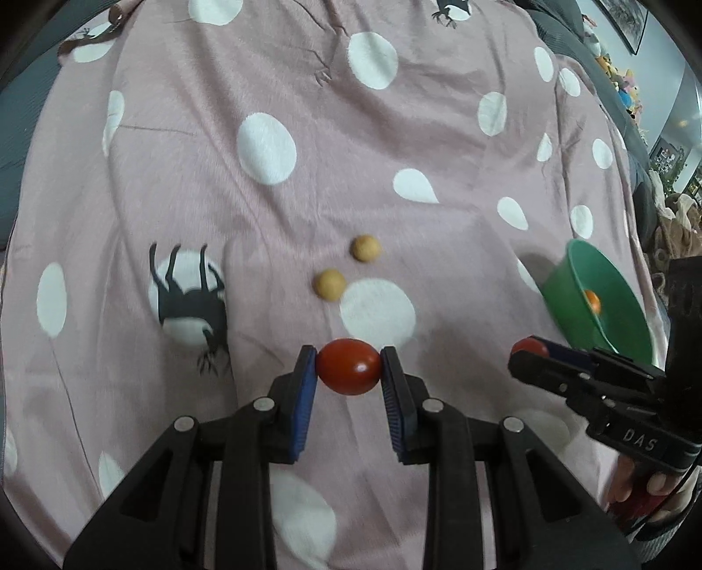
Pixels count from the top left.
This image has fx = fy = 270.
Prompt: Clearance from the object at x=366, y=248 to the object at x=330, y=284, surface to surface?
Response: 1.4 inches

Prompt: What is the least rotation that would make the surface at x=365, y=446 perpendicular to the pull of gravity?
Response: 0°

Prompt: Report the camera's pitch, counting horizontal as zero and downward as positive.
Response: 51°

